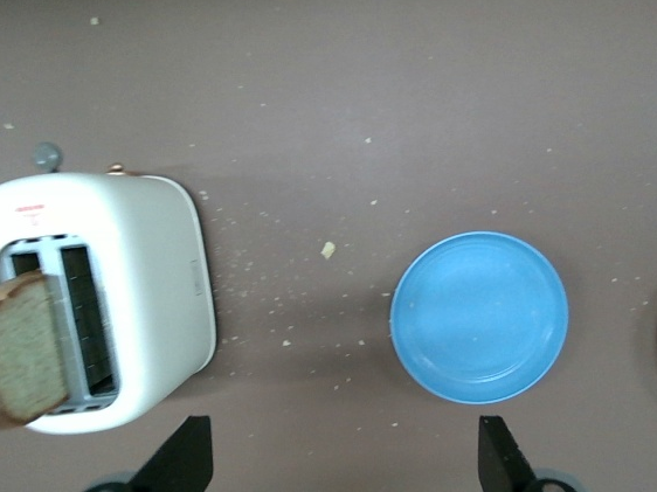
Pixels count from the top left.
<question>Teleop question: on the wrist feed, do I drive up or down to aim at the toaster at (x=112, y=237)? Answer in a sentence.</question>
<answer>In the wrist camera frame, the gripper points at the toaster at (x=112, y=237) by going up.</answer>
<question>What advance is still needed to bring the fingertips level with the blue plate at (x=479, y=313)? Answer in a sentence.</question>
<answer>To be level with the blue plate at (x=479, y=313), the gripper must still advance 36.1 cm.</answer>
<question>How distant is the bread slice at (x=33, y=388) from the gripper fingertips? Answer in a sentence.</question>
<answer>The distance from the fingertips to the bread slice at (x=33, y=388) is 31.7 cm.</answer>
<question>how much further forward from the gripper tips to the toaster at (x=112, y=237)
Answer in a sentence.</question>
<answer>Along the tool axis, the toaster at (x=112, y=237) sits beyond the tool tip by 20.7 cm.</answer>
<question>Does the end effector have to travel left to line up with the blue plate at (x=479, y=313)? (yes/no)</question>
<answer>No.</answer>
<question>What's the lateral misalignment of the toaster at (x=112, y=237) relative to the jaws? Answer in a sentence.</question>
<answer>The left-right offset of the toaster at (x=112, y=237) with respect to the end effector is 20.4 cm left.</answer>
